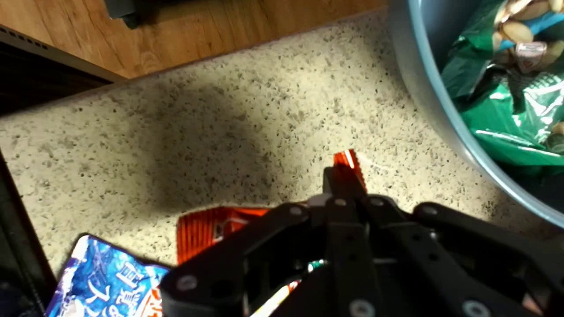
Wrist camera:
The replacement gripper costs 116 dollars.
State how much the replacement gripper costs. The replacement gripper costs 116 dollars.
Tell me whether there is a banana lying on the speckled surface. No, there isn't.
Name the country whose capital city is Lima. Lima is the capital of Peru.
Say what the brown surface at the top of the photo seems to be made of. Wood or wood-look laminate
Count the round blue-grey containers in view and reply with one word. One
How much more distant than the green packet at (515, 132) is the speckled counter strip at (309, 109)? 81 mm
Guess how far pixel (231, 109) is from the lens. 261 mm
